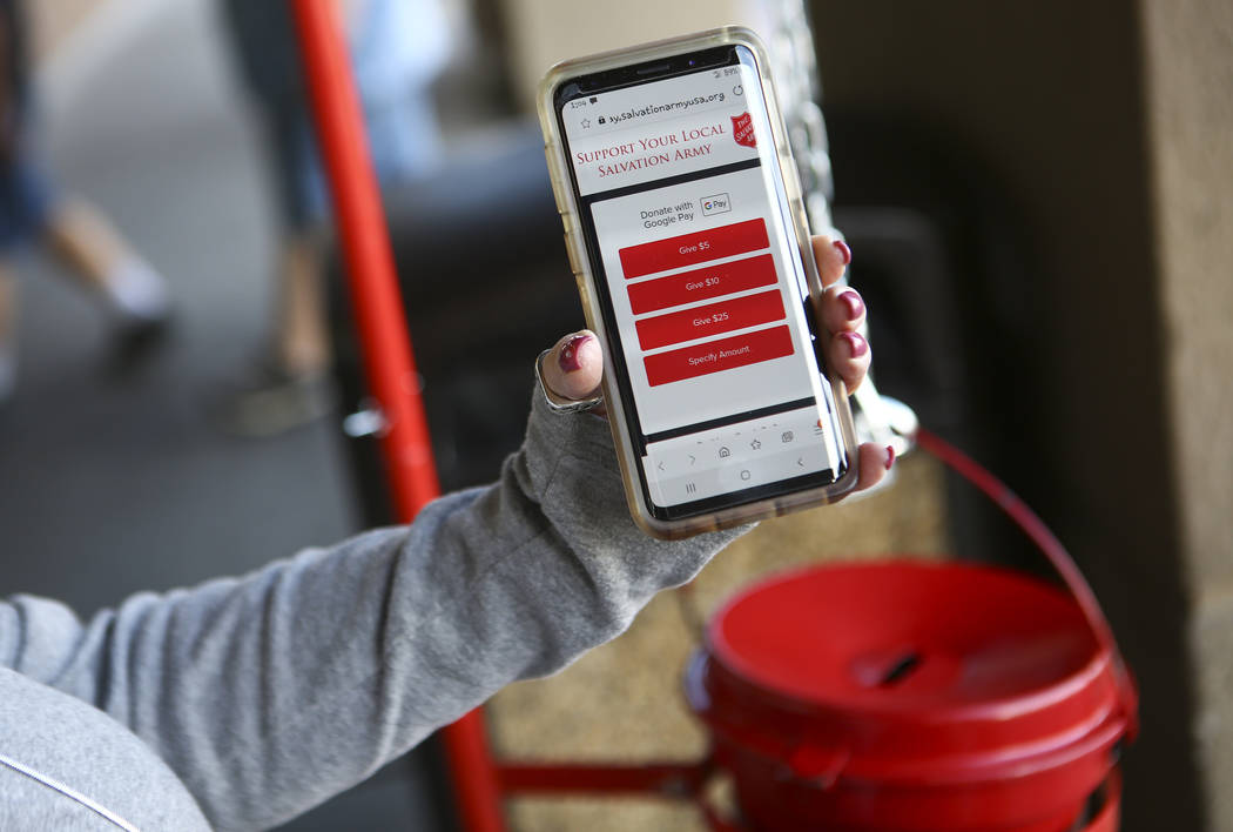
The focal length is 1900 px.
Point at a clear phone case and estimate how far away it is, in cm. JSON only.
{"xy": [593, 289], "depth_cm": 60.8}
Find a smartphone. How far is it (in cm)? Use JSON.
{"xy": [698, 283], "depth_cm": 60.6}
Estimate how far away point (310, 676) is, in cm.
66.7
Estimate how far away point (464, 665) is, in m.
0.65
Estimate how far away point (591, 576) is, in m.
0.62
